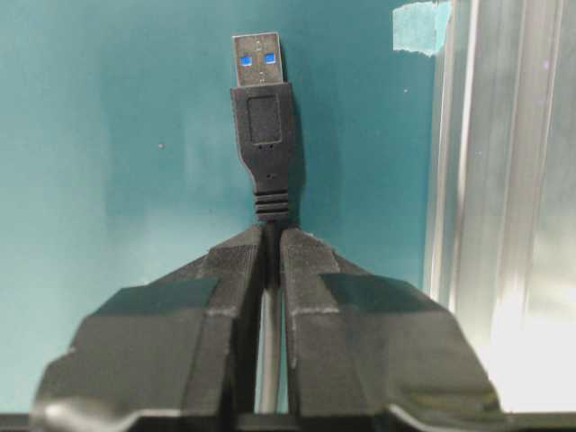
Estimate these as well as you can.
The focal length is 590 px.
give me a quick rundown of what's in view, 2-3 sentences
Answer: A black USB cable lies between the dark gripper fingers, with its metal plug pointing toward the top of the photo. The surface underneath is a plain blue-green. A silvery rail runs along the right side, with a small pale turquoise piece next to it at the top.
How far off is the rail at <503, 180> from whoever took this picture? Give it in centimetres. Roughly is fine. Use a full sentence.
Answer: Looking through the camera, the rail at <503, 180> is about 13 cm away.
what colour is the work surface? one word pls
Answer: Teal
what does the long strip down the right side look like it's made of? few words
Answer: Silvery metal, probably aluminium
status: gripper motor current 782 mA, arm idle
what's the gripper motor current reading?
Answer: The gripper motor current is 782 mA.
